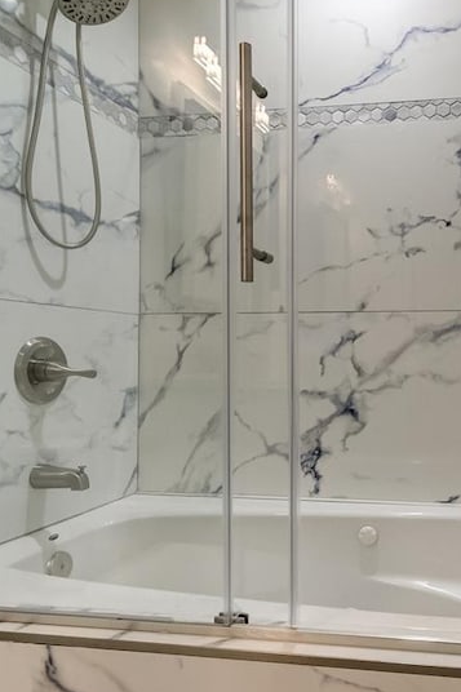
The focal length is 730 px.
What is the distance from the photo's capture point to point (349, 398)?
205 cm

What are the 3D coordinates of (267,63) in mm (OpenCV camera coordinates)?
(67, -496, 1283)

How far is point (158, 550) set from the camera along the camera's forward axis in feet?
4.39

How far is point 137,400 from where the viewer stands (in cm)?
147

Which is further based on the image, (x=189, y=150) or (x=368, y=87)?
(x=368, y=87)

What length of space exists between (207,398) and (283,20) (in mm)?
692

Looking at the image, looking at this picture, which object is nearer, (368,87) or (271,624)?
(271,624)

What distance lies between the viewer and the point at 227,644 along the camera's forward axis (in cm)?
104

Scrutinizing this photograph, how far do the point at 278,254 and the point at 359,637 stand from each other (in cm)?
63

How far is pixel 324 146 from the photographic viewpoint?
2.07 metres

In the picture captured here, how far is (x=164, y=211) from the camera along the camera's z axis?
1361mm

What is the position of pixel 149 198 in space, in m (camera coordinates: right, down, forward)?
(-0.15, -0.28, 1.40)

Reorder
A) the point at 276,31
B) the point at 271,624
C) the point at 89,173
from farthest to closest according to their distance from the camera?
1. the point at 89,173
2. the point at 276,31
3. the point at 271,624

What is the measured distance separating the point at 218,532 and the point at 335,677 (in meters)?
0.34

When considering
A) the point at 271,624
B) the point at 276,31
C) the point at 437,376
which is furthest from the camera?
the point at 437,376

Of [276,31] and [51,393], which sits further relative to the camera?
[51,393]

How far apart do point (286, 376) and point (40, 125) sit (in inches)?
30.7

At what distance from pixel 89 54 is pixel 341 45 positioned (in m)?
0.85

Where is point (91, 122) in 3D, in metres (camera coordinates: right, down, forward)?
(-0.28, -0.46, 1.53)

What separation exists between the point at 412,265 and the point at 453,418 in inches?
17.4

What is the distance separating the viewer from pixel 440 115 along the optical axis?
78.1 inches

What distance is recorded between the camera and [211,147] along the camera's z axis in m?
1.29

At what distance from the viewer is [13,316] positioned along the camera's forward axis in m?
1.55
